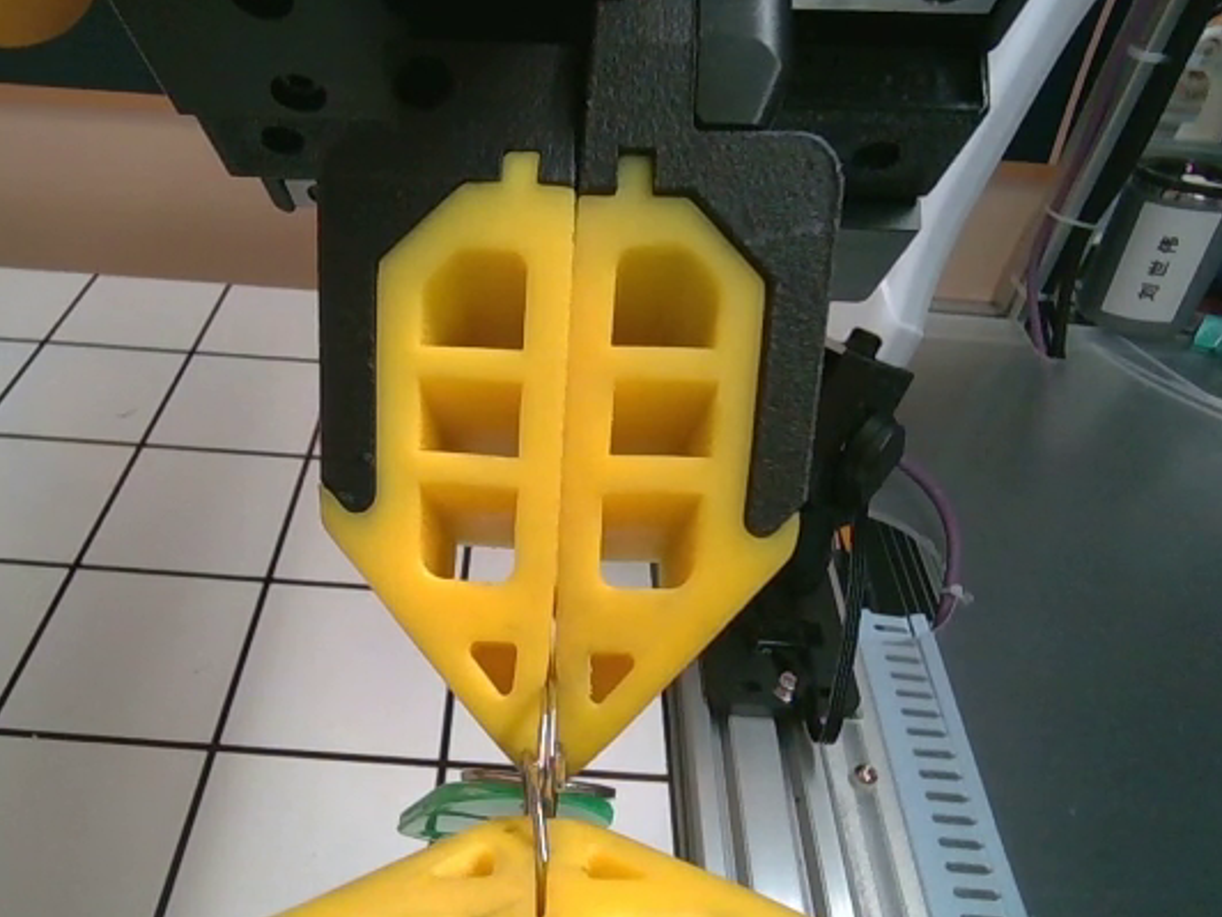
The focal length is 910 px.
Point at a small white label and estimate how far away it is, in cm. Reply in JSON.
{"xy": [1170, 242], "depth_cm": 63.3}
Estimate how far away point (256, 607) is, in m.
0.453
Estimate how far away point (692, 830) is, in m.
0.379
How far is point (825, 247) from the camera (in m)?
0.090
